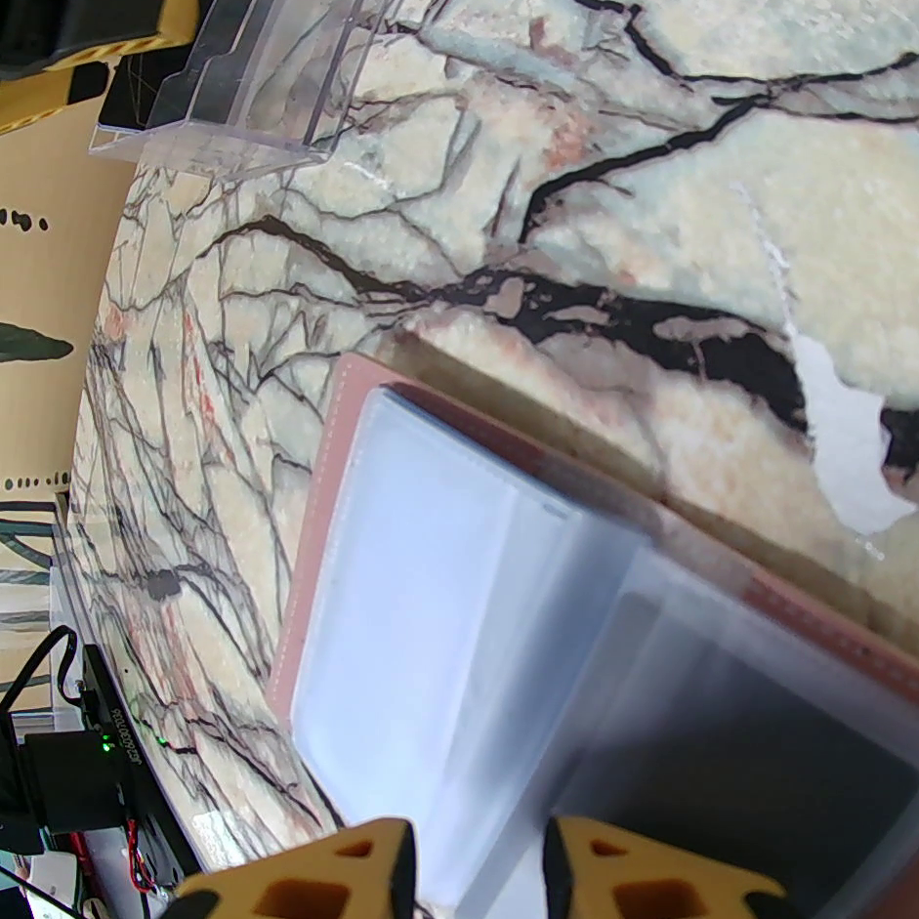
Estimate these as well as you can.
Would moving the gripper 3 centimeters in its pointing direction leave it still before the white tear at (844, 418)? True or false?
false
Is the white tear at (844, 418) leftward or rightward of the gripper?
Right, no doubt.
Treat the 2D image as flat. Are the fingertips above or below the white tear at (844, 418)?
In the 2D image, the fingertips are below the white tear at (844, 418).
